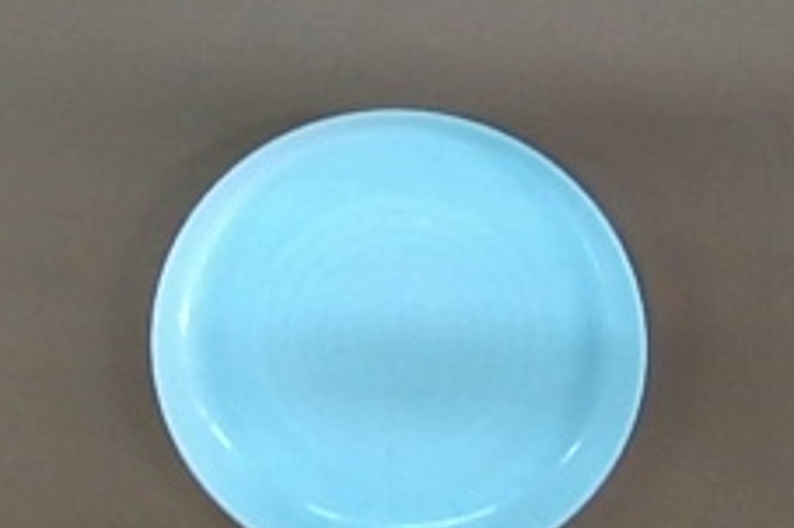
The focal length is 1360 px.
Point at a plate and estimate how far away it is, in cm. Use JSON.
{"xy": [400, 305], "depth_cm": 51.5}
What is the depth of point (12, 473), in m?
0.548
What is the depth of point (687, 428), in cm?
52.5
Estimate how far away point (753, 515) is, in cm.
53.2
